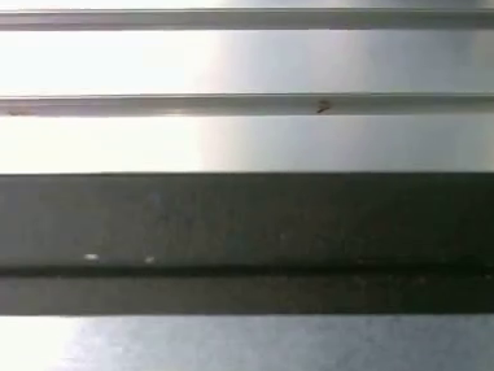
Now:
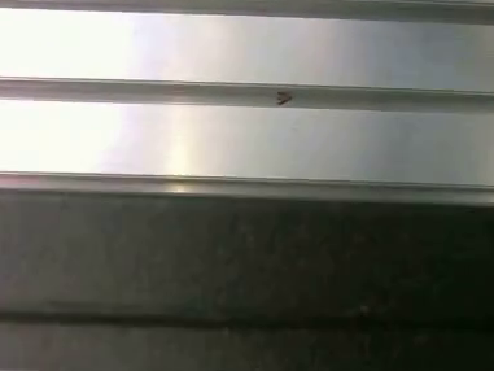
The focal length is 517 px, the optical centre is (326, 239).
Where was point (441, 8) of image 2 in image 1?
[469, 15]
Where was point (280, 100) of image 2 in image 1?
[320, 108]
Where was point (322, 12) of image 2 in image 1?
[356, 23]
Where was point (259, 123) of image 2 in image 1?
[302, 131]
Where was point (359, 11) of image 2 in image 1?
[392, 21]
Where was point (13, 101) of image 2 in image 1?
[65, 119]
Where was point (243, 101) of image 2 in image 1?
[284, 111]
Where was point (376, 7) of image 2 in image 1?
[408, 16]
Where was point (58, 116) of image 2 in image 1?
[109, 131]
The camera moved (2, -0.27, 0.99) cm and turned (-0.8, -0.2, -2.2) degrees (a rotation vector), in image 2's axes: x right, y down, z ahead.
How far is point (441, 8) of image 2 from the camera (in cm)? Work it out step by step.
Match in image 1: (469, 15)
Lens distortion: small
With the camera's turn undone = (469, 15) rotated by (0.8, 0.2, 2.2) degrees = (481, 12)
Disparity in x = 481 - 441 = 40 px
Pixels from centre = 481 - 326 = 155 px
Depth = (focal length * move right - pixels from centre * move ahead) / disparity = (517 * 2 - 155 * 0.99) / 40 = (1034 - 153.45) / 40 = 880.55 / 40 = 22.0 cm
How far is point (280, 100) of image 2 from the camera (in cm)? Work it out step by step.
Match in image 1: (320, 108)
Lens distortion: small
With the camera's turn undone = (320, 108) rotated by (0.8, 0.2, 2.2) degrees = (327, 100)
Disparity in x = 327 - 280 = 47 px
Pixels from centre = 327 - 326 = 1 px
Depth = (focal length * move right - pixels from centre * move ahead) / disparity = (517 * 2 - 1 * 0.99) / 47 = (1034 - 0.99) / 47 = 1033.01 / 47 = 22.0 cm
